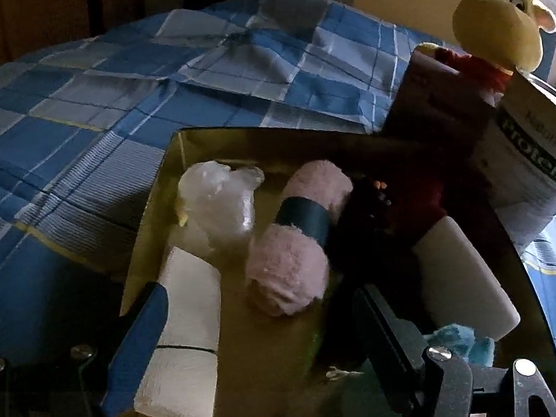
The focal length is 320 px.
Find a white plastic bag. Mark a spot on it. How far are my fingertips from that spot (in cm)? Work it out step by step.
Where the fingertips would meet: at (258, 284), depth ≈ 13.1 cm
White plastic bag: at (214, 205), depth ≈ 22.3 cm
Ahead = object depth - fingertip depth = 22.3 - 13.1 = 9.2 cm
Right of the fingertips ≈ -3.1 cm
Down from the fingertips ≈ -3.2 cm
Total distance = √(ahead² + right² + down²) = √(9.2² + (-3.1)² + (-3.2)²) = 10.2 cm
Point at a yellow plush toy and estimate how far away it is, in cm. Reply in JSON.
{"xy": [495, 26], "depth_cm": 21.7}
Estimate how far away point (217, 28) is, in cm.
61.1
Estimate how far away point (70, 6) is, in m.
0.762
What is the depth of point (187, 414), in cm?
13.3
